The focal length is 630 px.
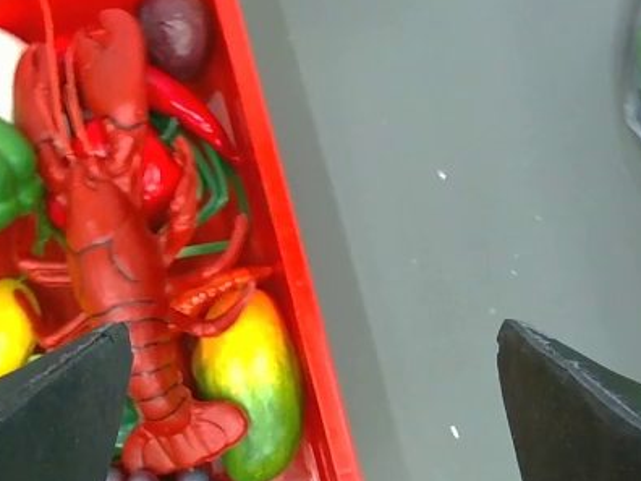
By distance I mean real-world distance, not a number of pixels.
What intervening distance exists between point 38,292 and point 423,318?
0.863ft

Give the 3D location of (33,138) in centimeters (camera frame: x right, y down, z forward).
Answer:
(-17.3, -6.1, 37.6)

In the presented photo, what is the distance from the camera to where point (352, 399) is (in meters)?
0.44

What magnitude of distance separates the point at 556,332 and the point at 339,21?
287 mm

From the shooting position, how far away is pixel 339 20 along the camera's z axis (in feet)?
1.64

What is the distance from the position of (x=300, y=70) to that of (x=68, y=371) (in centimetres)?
40.7

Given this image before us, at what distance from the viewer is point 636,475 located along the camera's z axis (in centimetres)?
8.5

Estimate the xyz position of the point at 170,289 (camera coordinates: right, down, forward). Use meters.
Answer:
(-0.087, 0.028, 0.363)

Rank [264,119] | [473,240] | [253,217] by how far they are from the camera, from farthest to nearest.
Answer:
1. [473,240]
2. [253,217]
3. [264,119]

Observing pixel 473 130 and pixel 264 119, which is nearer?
pixel 264 119

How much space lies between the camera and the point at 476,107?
492 millimetres

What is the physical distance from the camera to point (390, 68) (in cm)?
49.3

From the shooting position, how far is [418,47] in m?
0.50

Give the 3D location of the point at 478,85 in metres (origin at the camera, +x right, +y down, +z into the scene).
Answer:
(0.122, -0.121, 0.496)

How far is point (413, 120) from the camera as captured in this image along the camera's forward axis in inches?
19.12

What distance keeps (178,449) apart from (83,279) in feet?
0.37

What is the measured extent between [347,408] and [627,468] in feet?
1.19

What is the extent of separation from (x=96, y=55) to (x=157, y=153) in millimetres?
68

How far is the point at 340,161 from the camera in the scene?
47.4 centimetres

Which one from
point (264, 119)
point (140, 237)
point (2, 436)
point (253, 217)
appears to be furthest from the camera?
point (253, 217)

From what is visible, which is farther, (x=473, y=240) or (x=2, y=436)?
(x=473, y=240)

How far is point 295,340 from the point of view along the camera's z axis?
38.6cm

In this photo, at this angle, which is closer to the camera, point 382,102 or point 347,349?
point 347,349
